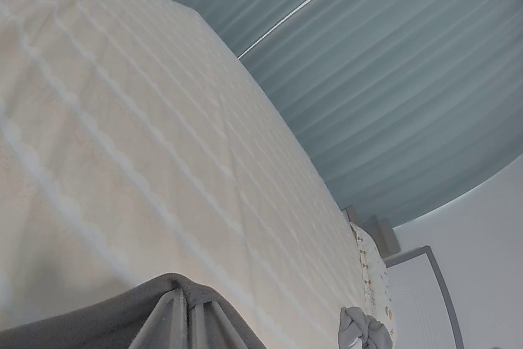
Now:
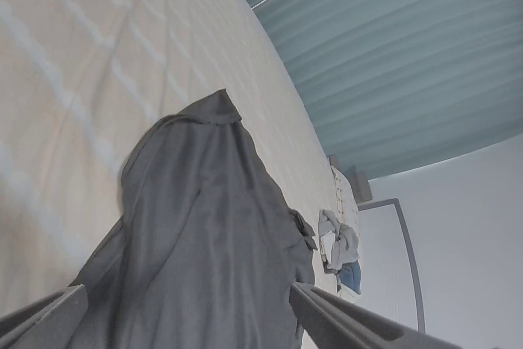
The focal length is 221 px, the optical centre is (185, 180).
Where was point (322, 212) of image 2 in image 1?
[344, 313]
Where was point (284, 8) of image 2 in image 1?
[275, 51]
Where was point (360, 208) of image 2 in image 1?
[389, 265]
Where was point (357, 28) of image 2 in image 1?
[359, 59]
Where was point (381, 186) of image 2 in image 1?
[409, 233]
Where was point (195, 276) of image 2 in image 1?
out of view
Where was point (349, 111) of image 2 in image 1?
[363, 156]
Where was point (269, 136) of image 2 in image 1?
[249, 257]
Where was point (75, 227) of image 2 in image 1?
out of view
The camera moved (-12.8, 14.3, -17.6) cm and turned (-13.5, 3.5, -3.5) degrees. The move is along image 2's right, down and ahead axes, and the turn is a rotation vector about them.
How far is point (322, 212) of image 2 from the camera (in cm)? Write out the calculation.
Match in image 1: (344, 313)
Lens distortion: too large to triangulate
Depth: about 73.6 cm
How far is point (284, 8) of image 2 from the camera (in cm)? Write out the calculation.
Match in image 1: (275, 51)
Lens distortion: too large to triangulate
Depth: about 108.9 cm
